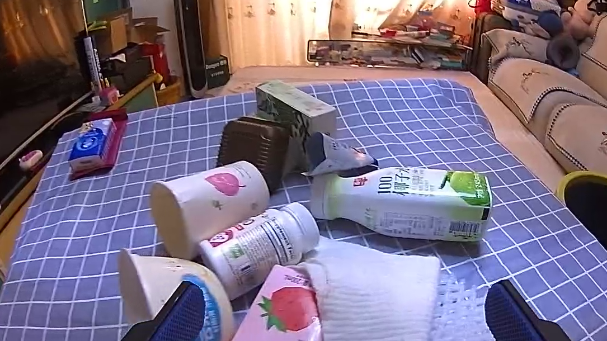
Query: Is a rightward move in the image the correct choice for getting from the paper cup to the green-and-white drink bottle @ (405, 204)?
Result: yes
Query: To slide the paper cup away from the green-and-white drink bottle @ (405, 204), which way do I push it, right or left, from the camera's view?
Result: left
